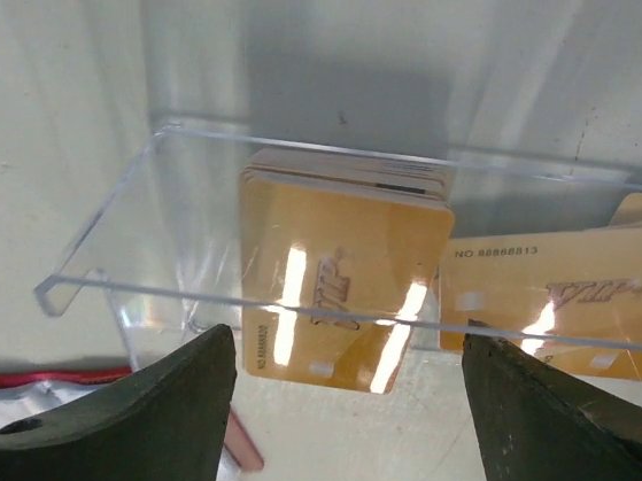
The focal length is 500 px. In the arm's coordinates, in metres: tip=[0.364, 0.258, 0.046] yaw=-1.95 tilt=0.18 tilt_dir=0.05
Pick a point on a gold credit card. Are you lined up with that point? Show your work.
Gold credit card: at (343, 241)
Going straight down, the gripper lands at: (349, 318)
Error right in the picture ≈ -0.002 m
Error up in the picture ≈ 0.028 m
Picture right, in the arm's axes = (cos(yaw), sin(yaw)) = (cos(-1.95), sin(-1.95)) = (-0.370, -0.929)
Picture up, in the arm's axes = (-sin(yaw), cos(yaw)) = (0.929, -0.370)
Move = error right * picture right + error up * picture up = -0.002 * (-0.370, -0.929) + 0.028 * (0.929, -0.370) = (0.027, -0.009) m
Goal = tip + move = (0.364, 0.258) + (0.027, -0.009) = (0.391, 0.249) m
Length of the move = sqrt(0.027^2 + (-0.009)^2) = 0.028 m
Lined up (within 0.02 m)? 0.028 >= 0.02, so no
